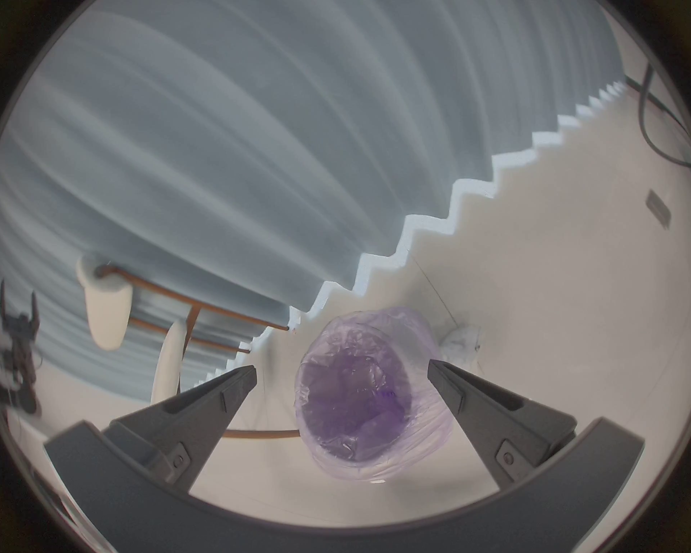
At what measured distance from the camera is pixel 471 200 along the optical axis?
50.1 centimetres

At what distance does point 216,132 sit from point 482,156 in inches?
25.64

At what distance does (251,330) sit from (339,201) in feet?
2.382

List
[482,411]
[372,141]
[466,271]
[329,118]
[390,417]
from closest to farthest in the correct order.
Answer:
1. [482,411]
2. [390,417]
3. [329,118]
4. [372,141]
5. [466,271]

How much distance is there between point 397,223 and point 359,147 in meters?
0.250

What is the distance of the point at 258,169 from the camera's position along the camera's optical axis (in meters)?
0.360

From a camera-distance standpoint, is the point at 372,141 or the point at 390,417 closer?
the point at 390,417

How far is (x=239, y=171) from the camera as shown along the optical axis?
0.329 metres

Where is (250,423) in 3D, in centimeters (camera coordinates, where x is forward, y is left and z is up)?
(68.0, 44.9, -69.4)

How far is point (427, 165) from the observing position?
14.37 inches

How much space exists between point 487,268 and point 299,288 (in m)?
0.588

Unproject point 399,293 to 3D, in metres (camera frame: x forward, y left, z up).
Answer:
(0.542, -0.161, -0.049)

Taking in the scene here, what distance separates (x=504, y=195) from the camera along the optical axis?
1.414 feet

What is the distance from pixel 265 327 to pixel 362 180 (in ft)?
2.496

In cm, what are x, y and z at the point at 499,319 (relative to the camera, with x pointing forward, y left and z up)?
(34.9, -35.3, -9.9)

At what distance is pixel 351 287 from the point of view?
24.37 inches

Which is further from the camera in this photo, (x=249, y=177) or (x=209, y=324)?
(x=209, y=324)

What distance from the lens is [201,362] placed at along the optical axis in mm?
817

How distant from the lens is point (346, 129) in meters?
0.353

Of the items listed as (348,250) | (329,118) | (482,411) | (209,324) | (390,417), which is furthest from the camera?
(209,324)

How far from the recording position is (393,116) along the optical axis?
28.3 centimetres

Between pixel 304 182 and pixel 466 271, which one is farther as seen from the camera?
pixel 466 271

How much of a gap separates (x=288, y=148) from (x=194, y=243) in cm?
33.4
